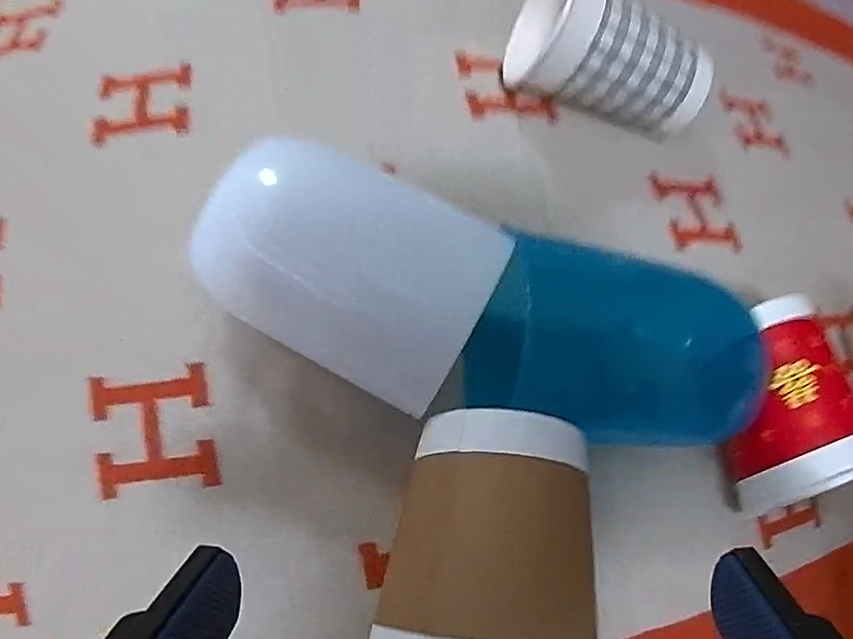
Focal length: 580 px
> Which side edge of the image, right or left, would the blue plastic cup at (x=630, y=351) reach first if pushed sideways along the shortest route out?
Right
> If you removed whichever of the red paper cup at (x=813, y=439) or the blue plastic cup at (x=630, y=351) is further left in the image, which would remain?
The red paper cup
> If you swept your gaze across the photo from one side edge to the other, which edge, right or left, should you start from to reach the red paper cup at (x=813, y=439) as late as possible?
Left
